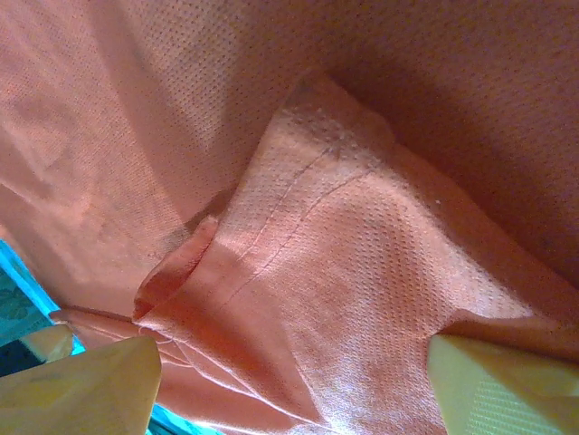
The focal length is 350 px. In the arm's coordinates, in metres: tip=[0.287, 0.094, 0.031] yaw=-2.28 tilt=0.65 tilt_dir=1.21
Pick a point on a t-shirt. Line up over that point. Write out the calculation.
T-shirt: pixel (344, 273)
Going straight down, the gripper lands at: (329, 308)
Offset right in the picture ≈ 0.003 m
Offset up in the picture ≈ 0.017 m
Picture right, in the arm's axes = (cos(yaw), sin(yaw)) = (cos(-2.28), sin(-2.28)) = (-0.651, -0.759)
Picture up, in the arm's axes = (-sin(yaw), cos(yaw)) = (0.759, -0.651)
Move = offset right * picture right + offset up * picture up = 0.003 * (-0.651, -0.759) + 0.017 * (0.759, -0.651) = (0.011, -0.013) m
Target = tip + move = (0.287, 0.094) + (0.011, -0.013) = (0.298, 0.081) m
Distance to move = sqrt(0.011^2 + (-0.013)^2) = 0.017 m
Lined up already (within 0.02 m)? 0.017 < 0.02, so yes
